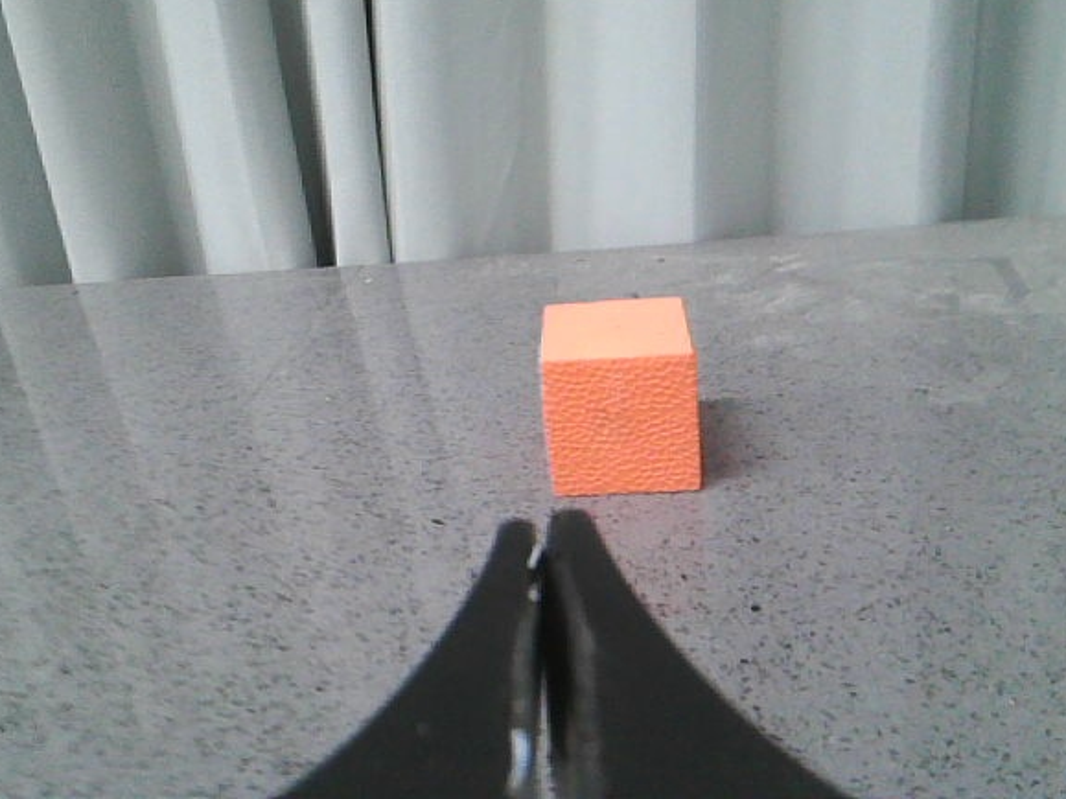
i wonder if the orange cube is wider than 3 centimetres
yes

